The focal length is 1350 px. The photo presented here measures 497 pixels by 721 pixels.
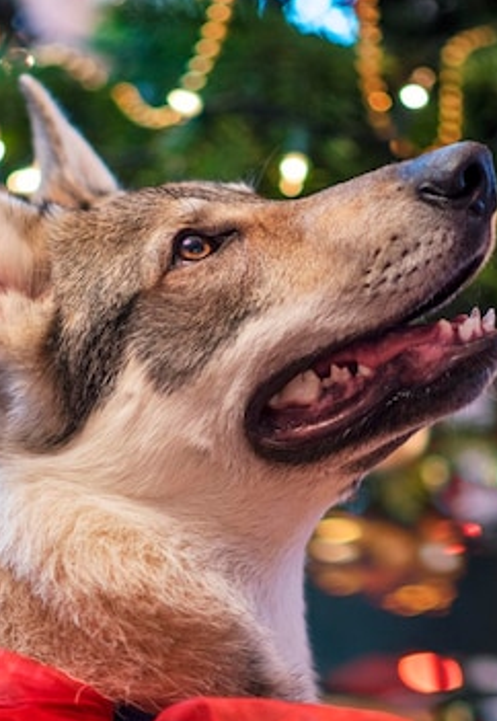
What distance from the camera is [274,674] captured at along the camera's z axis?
44.1 inches

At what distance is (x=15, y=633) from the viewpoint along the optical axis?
1.06 metres

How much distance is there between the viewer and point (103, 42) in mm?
2040

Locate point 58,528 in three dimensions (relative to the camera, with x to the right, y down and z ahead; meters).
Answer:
(-0.15, 0.14, 1.09)

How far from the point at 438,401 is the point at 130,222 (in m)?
0.35

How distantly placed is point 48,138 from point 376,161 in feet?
2.13

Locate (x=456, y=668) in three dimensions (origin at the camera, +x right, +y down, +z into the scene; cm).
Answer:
(40, 59, 260)

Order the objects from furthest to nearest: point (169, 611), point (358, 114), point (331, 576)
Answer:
point (331, 576) > point (358, 114) > point (169, 611)

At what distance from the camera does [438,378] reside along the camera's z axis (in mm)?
1084

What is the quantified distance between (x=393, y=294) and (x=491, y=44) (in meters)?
0.97

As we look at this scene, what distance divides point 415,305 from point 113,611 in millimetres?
345

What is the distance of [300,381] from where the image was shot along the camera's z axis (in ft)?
3.76

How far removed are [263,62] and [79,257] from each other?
29.0 inches

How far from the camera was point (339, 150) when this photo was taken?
6.12 ft

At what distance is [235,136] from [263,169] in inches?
7.0

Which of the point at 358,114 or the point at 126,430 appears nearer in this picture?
the point at 126,430

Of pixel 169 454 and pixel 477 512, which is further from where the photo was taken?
pixel 477 512

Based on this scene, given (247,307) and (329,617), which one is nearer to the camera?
(247,307)

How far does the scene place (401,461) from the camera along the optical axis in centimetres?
217

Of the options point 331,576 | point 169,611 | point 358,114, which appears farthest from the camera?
point 331,576

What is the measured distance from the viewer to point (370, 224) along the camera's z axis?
3.72 ft

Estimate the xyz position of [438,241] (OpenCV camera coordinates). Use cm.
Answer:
(15, -9, 109)

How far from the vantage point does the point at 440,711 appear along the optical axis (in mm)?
2507
